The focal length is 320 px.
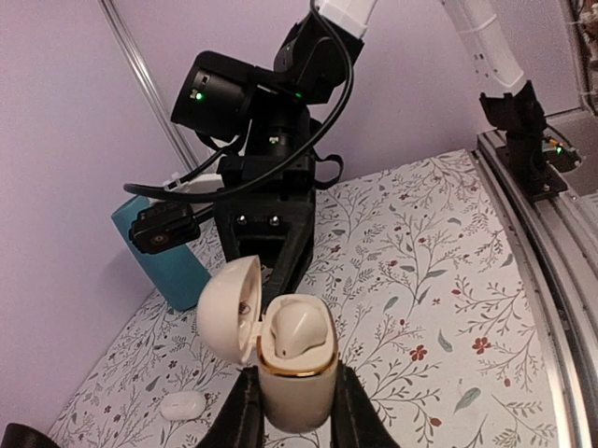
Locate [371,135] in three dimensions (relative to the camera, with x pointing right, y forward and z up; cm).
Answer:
(17.3, 70.3, 19.3)

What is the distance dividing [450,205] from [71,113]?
786 millimetres

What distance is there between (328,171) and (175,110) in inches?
22.69

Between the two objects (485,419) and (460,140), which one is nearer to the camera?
(485,419)

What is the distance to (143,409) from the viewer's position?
35.8 cm

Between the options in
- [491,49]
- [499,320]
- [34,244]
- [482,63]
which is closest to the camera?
[499,320]

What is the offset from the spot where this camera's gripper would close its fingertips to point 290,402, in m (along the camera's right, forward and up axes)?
(-0.002, -0.023, 0.006)

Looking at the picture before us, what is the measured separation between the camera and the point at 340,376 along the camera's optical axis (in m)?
0.08

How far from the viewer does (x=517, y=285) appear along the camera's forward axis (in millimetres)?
281

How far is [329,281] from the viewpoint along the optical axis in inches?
17.49

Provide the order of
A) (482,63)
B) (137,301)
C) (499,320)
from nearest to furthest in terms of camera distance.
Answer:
(499,320) → (482,63) → (137,301)

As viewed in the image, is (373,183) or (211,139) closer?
(211,139)

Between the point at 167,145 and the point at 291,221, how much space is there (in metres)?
0.75

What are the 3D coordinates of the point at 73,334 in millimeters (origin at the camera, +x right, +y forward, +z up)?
(-429, 483, -222)

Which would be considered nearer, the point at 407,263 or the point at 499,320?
the point at 499,320

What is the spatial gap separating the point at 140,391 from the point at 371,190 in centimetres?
55.1

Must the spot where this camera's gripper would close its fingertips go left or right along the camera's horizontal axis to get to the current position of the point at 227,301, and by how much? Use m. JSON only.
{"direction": "left", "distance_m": 0.018}

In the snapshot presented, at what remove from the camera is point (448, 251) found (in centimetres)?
38.0

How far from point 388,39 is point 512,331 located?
58.7cm

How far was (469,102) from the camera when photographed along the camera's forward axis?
59.1cm

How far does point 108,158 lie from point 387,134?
0.65m

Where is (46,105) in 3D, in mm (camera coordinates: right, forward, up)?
(-537, 509, 247)

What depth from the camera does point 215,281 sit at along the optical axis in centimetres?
8.7

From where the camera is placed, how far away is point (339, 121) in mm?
708

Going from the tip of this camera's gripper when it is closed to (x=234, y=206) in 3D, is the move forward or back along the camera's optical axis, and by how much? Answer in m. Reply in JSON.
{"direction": "forward", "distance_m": 0.109}

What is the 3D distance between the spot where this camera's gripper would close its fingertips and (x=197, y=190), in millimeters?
182

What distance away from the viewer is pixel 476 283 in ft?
1.03
